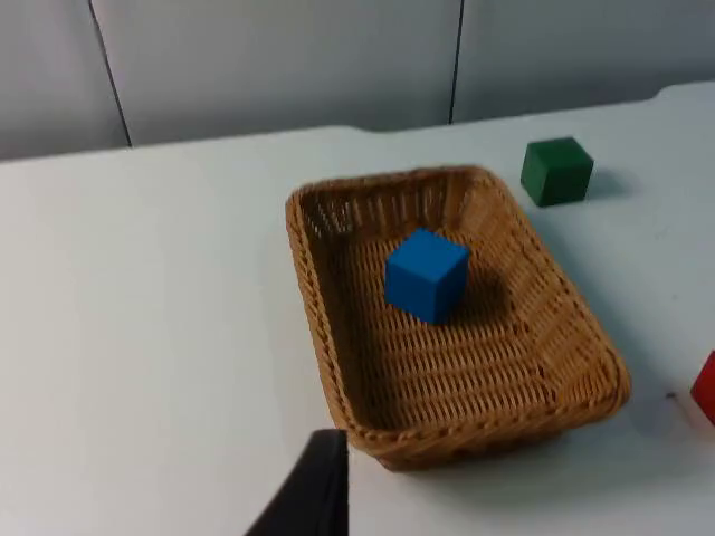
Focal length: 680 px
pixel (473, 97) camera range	89.5 cm
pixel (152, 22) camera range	76.6 cm
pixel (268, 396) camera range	53.0 cm
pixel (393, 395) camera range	51.8 cm
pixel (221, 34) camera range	78.8 cm
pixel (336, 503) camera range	8.4 cm
